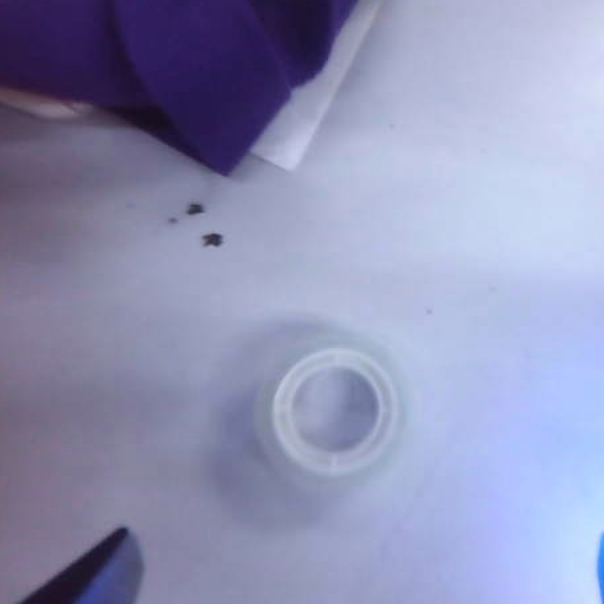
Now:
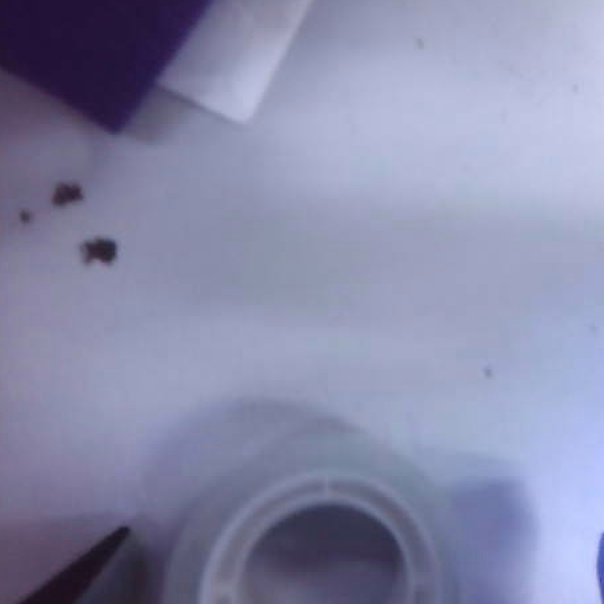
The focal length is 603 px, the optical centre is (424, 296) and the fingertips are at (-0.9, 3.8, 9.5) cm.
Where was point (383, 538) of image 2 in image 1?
[367, 387]
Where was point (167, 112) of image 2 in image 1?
[250, 165]
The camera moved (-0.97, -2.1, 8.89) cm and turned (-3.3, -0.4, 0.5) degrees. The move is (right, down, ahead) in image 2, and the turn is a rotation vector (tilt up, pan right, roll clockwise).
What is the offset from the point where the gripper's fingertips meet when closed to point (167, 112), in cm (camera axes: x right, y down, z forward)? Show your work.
Same point in image 1: (250, 165)
Lens distortion: small
With the camera's turn undone = (250, 165) rotated by (3.3, 0.4, -0.5) degrees = (251, 130)
Shift in x = 251 - 167 = 84 px
Pixels from centre = 251 - 424 = -173 px
Depth = (focal length * move right - pixels from centre * move ahead) / shift = (603 * (-0.97) - (-173) * 8.89) / 84 = (-584.91 - (-1537.97)) / 84 = 953.06 / 84 = 11.3 cm
Right of the camera = (x - centre x) * depth / focal length = (167 - 424) * 11.3 / 603 = -4.8 cm
Down from the camera = (y - centre y) * depth / focal length = (112 - 296) * 11.3 / 603 = -3.4 cm
From the fingertips = (right, down, depth) - fingertips = (-4.8, -3.4, 11.3) - (-0.9, 3.8, 9.5) = (-3.9, -7.2, 1.8) cm
Would closing now pinch that exact spot? no
